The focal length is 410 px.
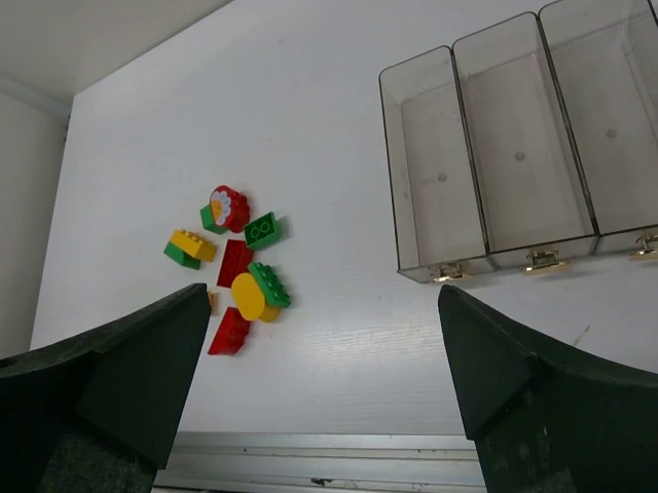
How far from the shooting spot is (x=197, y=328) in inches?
5.47

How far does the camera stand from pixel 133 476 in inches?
3.82

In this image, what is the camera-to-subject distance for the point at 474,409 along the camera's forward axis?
0.11m

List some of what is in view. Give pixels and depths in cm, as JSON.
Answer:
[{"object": "containers", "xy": [395, 165], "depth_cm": 42.4}]

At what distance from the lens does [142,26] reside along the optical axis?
2.465 feet

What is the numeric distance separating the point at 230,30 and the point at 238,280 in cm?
45.6

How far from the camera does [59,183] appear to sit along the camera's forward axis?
32.85 inches

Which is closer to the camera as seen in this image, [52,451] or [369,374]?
[52,451]

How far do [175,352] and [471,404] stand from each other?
0.09 m

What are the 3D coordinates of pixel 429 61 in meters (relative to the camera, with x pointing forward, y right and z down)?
(0.420, 0.095, -0.191)

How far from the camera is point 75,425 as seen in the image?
0.248 feet

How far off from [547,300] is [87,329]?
2.236ft

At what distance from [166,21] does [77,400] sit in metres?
0.85

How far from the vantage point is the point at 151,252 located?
0.63 m

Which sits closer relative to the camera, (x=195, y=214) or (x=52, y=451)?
(x=52, y=451)

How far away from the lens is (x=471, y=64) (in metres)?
0.43

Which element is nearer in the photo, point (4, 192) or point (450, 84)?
point (450, 84)

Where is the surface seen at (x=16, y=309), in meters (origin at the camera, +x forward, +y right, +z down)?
(0.774, -0.623, 0.129)
